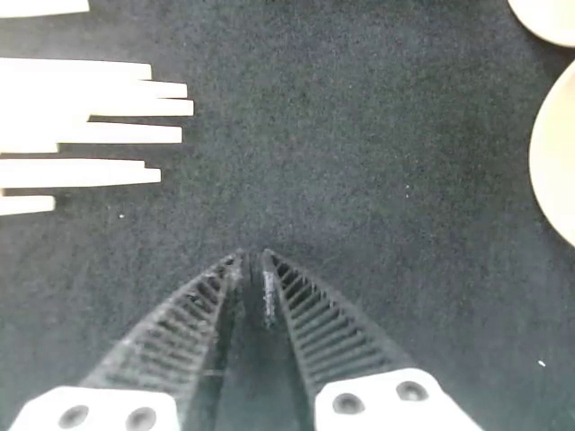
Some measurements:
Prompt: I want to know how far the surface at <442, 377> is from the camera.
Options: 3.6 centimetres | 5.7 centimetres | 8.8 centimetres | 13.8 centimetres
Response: 13.8 centimetres

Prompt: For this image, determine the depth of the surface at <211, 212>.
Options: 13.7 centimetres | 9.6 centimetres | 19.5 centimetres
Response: 13.7 centimetres

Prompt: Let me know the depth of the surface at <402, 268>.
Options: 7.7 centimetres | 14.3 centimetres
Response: 14.3 centimetres

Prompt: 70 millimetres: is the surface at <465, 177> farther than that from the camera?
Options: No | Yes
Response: Yes

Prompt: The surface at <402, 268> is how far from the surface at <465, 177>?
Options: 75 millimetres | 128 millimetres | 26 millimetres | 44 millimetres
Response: 44 millimetres

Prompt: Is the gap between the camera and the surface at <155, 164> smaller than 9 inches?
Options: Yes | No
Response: Yes

